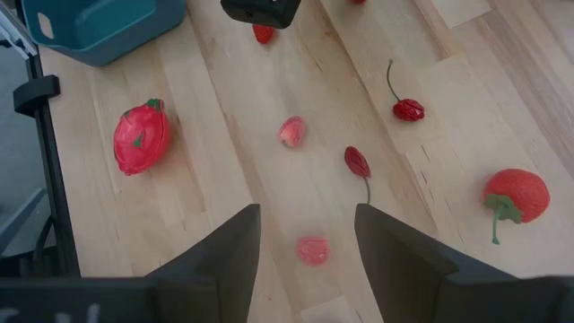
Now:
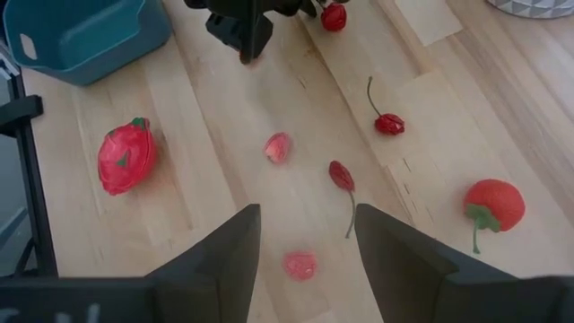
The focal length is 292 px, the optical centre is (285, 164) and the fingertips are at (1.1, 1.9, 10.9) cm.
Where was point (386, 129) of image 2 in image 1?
[405, 115]
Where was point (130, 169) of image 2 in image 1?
[145, 149]
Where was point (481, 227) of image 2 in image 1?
[502, 218]
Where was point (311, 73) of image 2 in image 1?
[329, 55]
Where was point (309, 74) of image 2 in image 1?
[327, 57]
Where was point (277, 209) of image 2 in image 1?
[290, 194]
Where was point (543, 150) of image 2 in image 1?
[572, 140]
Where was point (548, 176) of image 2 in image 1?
out of view
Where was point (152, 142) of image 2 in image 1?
[166, 123]
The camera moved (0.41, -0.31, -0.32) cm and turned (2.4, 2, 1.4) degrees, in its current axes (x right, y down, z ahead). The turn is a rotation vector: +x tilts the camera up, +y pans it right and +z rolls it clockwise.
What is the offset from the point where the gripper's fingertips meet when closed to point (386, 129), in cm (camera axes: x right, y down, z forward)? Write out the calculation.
In image 1: (405, 115)
Lens distortion: small
Without the rotation = (405, 115) rotated by (-2.4, -2, -1.4) degrees = (391, 125)
Disparity in x = 391 - 386 = 5 px, too small to triangulate
Estimated depth ≈ 25.9 cm
Right of the camera = (x - centre x) · depth / focal length = (386 - 285) · 25.9 / 292 = 9.0 cm
Down from the camera = (y - centre y) · depth / focal length = (129 - 164) · 25.9 / 292 = -3.1 cm
Offset = (right, down, depth) - fingertips = (9.0, -3.1, 25.9) - (1.1, 1.9, 10.9) = (7.9, -5.0, 15.0) cm
Between the fingers? no
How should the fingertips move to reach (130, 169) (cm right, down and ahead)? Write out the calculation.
In image 1: (145, 149)
Lens distortion: small
Without the rotation = (145, 149) rotated by (-2.4, -2, -1.4) degrees = (132, 165)
Disparity in y = 165 - 169 = -4 px, too small to triangulate
Estimated depth ≈ 26.2 cm
Right of the camera = (x - centre x) · depth / focal length = (130 - 285) · 26.2 / 292 = -13.9 cm
Down from the camera = (y - centre y) · depth / focal length = (169 - 164) · 26.2 / 292 = 0.4 cm
Offset = (right, down, depth) - fingertips = (-13.9, 0.4, 26.2) - (1.1, 1.9, 10.9) = (-15.0, -1.5, 15.3) cm
Between the fingers? no
